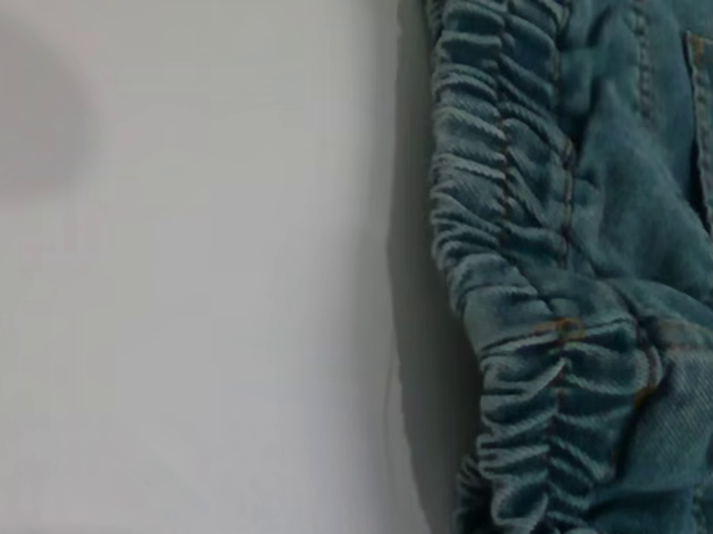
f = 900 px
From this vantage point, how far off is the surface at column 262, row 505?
I'd say 17 cm.
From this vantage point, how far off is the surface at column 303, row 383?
I'd say 19 cm.
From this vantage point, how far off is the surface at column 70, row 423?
I'd say 15 cm.
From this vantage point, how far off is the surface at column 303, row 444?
I'd say 18 cm.
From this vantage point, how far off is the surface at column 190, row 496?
I'd say 16 cm.
